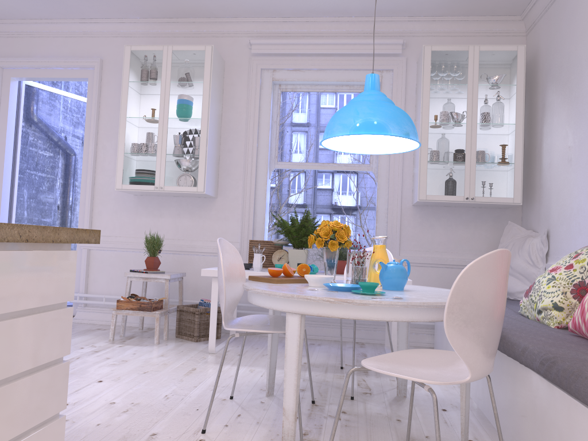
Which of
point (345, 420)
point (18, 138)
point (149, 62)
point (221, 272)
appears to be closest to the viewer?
point (221, 272)

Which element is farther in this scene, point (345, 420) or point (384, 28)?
point (384, 28)

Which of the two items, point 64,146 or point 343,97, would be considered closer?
point 343,97

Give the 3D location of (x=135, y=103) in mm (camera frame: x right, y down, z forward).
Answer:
(-1401, -1040, 4510)

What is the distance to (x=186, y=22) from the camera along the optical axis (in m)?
4.87

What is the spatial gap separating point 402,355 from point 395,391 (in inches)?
48.3

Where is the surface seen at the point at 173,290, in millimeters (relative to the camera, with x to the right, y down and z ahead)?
(-1136, 656, 4785)

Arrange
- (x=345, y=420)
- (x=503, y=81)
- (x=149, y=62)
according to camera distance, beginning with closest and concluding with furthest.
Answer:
(x=345, y=420) < (x=503, y=81) < (x=149, y=62)

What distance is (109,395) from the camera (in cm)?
264

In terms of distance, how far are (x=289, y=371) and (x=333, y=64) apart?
3.39 metres

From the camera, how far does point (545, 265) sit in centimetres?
380

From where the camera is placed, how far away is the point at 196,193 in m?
4.41

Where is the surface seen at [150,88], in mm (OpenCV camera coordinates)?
(-1271, -1165, 4501)

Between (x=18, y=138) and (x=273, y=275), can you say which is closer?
(x=273, y=275)

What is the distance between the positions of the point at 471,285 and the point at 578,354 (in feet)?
2.10

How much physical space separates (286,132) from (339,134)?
7.36 feet

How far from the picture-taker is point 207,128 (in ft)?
14.5

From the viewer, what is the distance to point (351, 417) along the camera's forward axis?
248cm

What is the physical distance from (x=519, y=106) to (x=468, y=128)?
1.45ft

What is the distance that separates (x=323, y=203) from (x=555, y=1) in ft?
15.2

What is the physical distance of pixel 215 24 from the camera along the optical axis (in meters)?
4.85

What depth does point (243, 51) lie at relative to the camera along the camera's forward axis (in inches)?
190

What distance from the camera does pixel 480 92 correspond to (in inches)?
164
